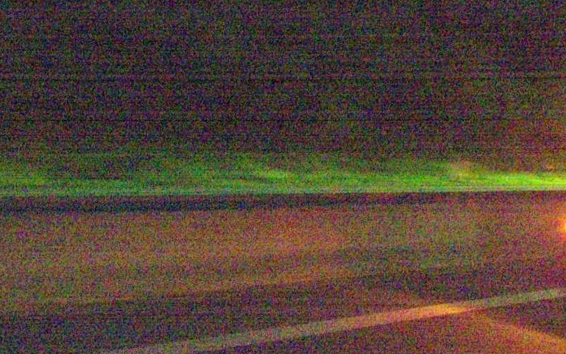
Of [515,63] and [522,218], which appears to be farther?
[515,63]

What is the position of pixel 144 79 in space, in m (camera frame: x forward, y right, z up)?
(37.32, -7.71, 5.18)

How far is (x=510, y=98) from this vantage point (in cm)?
5128

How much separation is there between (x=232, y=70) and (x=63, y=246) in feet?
98.6

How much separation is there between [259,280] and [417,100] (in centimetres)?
4236

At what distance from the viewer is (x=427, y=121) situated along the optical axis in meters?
48.8

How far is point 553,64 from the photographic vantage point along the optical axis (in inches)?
2652

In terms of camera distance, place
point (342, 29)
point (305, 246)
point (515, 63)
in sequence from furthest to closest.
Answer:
point (515, 63) > point (342, 29) > point (305, 246)

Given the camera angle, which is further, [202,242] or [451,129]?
[451,129]

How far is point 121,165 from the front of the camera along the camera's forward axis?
29578 millimetres

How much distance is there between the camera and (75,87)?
33888mm

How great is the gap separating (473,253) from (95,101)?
30000 mm

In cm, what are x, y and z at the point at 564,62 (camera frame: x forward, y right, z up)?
(7418, 2815, 1127)

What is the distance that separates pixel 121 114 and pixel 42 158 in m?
6.18

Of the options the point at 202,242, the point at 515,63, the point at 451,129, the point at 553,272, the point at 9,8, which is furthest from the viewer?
the point at 515,63

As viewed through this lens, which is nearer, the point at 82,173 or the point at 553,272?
the point at 553,272

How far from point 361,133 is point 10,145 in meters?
22.2

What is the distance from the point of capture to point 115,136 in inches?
1231

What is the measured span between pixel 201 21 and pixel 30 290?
4329 centimetres

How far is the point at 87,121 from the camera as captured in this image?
30527 millimetres

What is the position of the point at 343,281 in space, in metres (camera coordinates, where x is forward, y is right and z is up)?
(8.36, 0.69, -1.18)

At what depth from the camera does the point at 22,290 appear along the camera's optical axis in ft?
19.7

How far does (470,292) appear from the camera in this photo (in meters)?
4.66
